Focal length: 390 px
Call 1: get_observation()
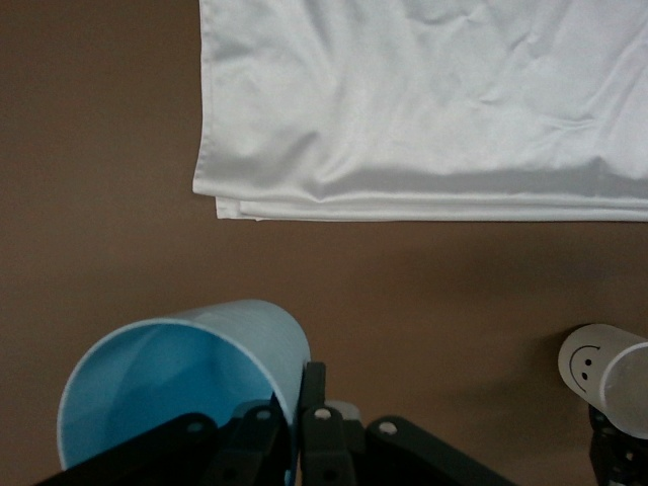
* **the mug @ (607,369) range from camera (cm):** 36.8
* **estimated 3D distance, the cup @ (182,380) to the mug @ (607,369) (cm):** 38.6
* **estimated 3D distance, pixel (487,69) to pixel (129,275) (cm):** 46.9
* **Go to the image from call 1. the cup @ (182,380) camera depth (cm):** 17.9
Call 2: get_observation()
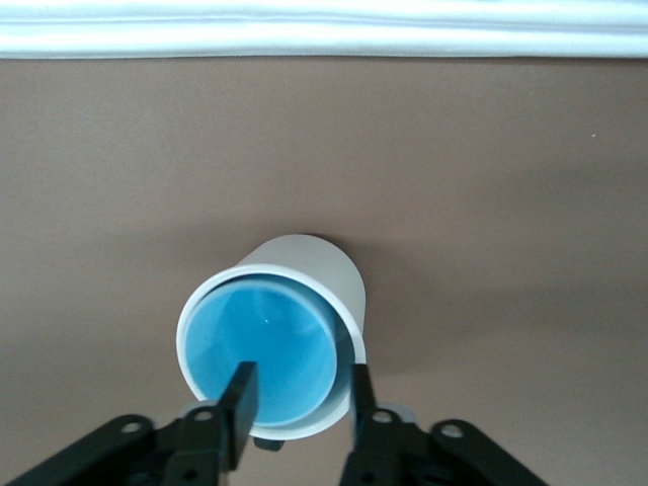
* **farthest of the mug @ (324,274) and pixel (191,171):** pixel (191,171)
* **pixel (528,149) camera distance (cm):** 22.4
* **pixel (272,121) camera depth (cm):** 24.2
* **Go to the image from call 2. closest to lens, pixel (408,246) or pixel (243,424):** pixel (243,424)
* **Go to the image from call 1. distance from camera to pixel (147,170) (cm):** 44.9
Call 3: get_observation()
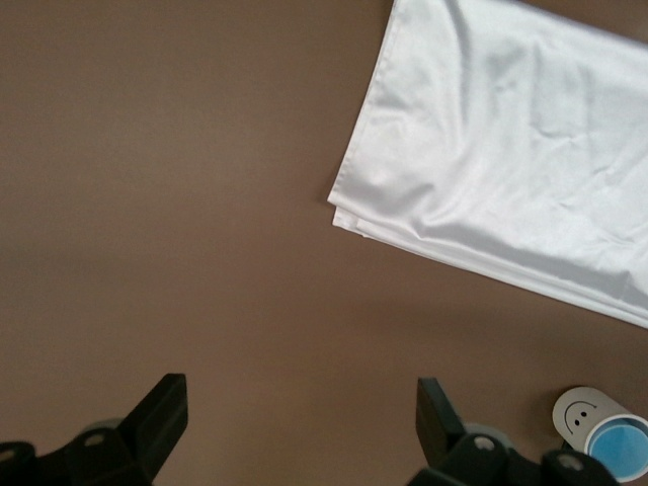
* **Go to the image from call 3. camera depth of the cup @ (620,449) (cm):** 50.1
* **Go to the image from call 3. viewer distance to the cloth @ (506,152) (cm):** 53.5
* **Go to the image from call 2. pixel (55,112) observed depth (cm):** 26.3
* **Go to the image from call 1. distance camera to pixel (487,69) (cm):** 41.4
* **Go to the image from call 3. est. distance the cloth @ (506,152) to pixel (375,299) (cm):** 27.1
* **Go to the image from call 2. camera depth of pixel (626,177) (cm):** 21.9
